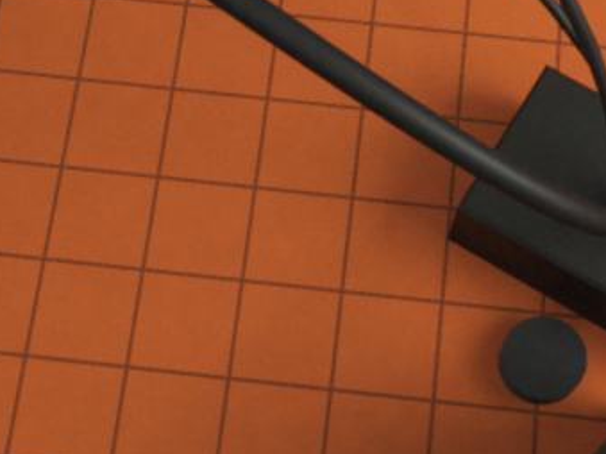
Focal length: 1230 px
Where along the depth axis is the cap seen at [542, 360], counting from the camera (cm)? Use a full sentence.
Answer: The cap seen at [542, 360] appears at a camera distance of 55.9 centimeters.
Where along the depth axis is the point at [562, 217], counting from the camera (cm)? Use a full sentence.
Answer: The point at [562, 217] appears at a camera distance of 47.8 centimeters.
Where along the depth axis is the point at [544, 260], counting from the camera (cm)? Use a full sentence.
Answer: The point at [544, 260] appears at a camera distance of 54.3 centimeters.
